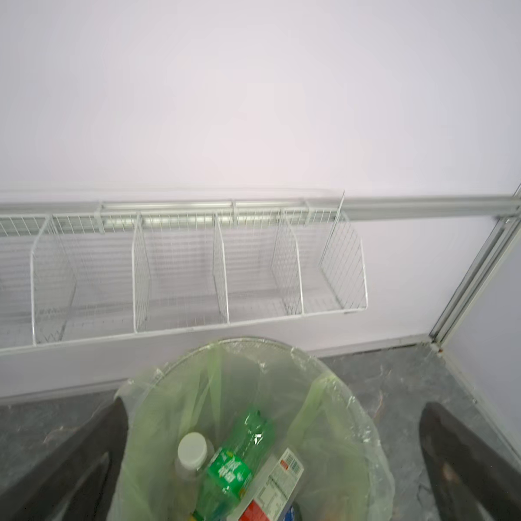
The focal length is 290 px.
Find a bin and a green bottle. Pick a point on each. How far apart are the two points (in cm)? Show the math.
Bin: pixel (198, 393), depth ≈ 41.9 cm
Green bottle: pixel (239, 458), depth ≈ 40.3 cm
Offset across the image ≈ 9.8 cm
Depth offset = 41.9 - 40.3 = 1.6 cm
Straight-line distance = sqrt(offset across the image^2 + depth offset^2) = sqrt(9.8^2 + 1.6^2) = 9.9 cm
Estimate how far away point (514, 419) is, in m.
0.663
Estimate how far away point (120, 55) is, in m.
0.348
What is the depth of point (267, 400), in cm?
45.0
